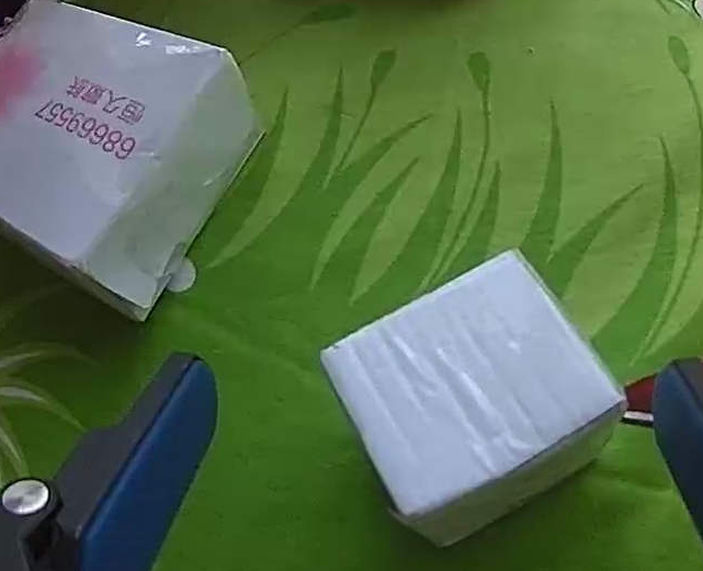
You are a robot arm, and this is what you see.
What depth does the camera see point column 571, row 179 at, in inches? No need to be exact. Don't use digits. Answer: Six inches
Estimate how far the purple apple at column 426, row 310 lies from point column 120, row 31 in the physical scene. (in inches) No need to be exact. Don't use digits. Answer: Purple apple not found
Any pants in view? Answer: No
